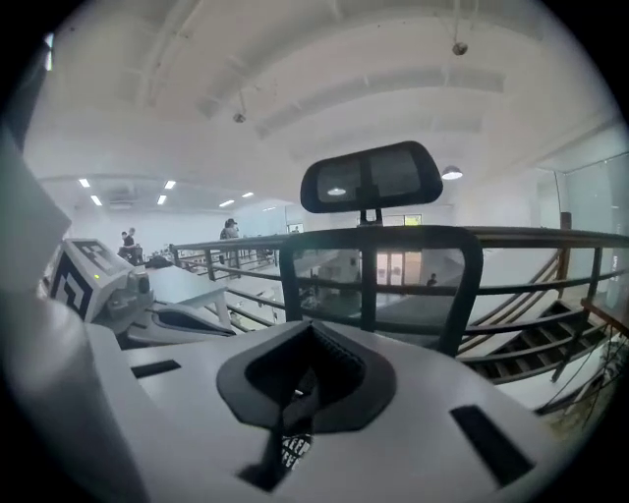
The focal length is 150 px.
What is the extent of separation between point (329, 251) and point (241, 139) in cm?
457.3

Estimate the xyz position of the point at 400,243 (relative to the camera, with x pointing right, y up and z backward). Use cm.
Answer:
(22.3, 1.4, -35.3)

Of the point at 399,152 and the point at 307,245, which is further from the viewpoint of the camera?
the point at 307,245

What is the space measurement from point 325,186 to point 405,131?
443.7 cm

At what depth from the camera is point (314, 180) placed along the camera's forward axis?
0.414m

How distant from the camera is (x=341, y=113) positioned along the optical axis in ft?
8.970

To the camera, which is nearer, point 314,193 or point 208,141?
point 314,193

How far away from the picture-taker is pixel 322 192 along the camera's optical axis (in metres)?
0.422

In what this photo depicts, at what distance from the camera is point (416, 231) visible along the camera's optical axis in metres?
0.330

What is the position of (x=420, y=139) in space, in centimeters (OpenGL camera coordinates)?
(287.7, 297.5, -298.2)

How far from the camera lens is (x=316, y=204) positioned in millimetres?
430

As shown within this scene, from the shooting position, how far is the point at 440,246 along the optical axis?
298 millimetres

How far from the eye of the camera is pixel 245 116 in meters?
1.844

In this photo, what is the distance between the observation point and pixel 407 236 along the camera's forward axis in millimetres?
342

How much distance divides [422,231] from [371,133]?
439.9 centimetres

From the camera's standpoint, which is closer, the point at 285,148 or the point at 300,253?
the point at 300,253

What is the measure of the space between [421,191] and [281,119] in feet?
13.506

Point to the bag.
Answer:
(289, 447)
